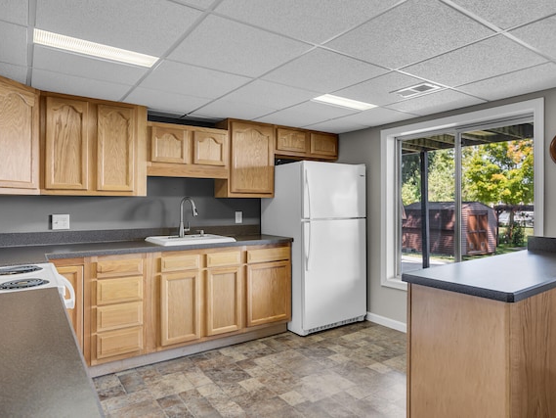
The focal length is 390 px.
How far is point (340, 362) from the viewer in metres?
3.04

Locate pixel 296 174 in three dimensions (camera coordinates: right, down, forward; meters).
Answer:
(0.18, -0.33, 3.70)

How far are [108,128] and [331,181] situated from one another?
2032 mm

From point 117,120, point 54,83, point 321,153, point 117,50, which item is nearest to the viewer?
point 117,50

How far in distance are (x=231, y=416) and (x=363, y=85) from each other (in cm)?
228

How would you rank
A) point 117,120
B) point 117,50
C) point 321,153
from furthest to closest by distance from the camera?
point 321,153, point 117,120, point 117,50

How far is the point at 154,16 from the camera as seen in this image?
1707 mm

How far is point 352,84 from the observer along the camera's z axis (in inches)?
105

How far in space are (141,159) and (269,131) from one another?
4.33 feet

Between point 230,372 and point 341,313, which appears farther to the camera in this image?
point 341,313

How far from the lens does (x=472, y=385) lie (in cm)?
156

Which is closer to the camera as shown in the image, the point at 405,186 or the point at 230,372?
the point at 230,372

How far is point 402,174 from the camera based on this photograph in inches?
159

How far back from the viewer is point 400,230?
408 cm

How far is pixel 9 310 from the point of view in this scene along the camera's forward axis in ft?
4.11

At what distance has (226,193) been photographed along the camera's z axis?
3.74m

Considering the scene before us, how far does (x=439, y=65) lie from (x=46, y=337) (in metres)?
2.32

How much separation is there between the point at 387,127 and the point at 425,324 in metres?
2.62

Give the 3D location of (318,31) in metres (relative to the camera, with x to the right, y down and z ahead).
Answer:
(0.19, -0.85, 1.86)

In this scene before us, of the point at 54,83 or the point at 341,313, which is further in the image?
the point at 341,313

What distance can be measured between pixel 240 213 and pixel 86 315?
72.3 inches

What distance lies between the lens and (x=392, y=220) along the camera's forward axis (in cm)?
401

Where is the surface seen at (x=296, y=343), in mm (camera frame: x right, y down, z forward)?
(167, 1202, 3488)
